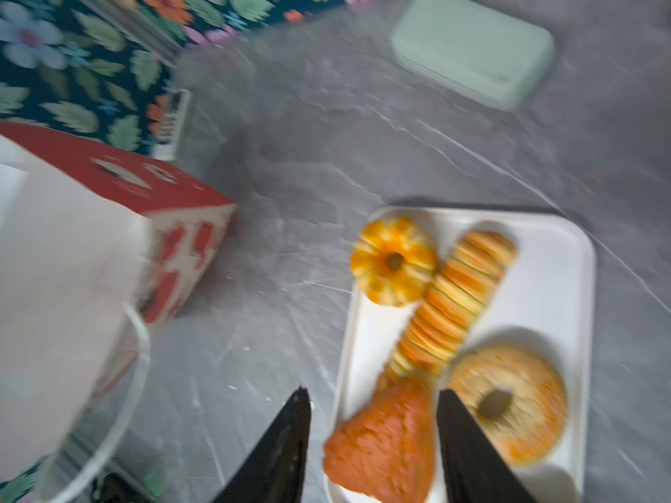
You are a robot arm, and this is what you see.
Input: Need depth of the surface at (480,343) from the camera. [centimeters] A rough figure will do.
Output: The surface at (480,343) sits about 26 centimeters away.
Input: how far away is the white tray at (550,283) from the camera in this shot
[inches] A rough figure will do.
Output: 9 inches, roughly.
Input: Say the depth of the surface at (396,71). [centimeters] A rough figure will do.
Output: Maybe 36 centimeters.
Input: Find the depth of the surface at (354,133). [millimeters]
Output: 375 millimeters.
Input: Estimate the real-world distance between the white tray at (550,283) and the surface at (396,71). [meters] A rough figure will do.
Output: They're about 0.30 meters apart.
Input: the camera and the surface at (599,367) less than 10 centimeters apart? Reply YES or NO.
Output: NO.
